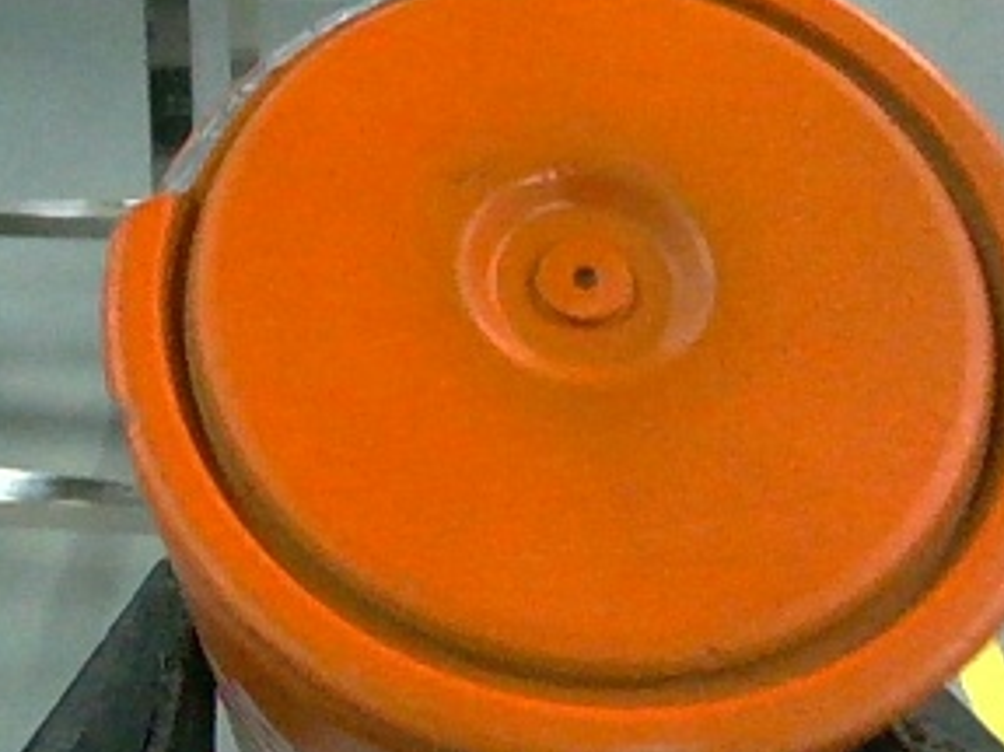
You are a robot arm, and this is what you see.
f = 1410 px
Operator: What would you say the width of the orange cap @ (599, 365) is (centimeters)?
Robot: ~4.1 centimeters
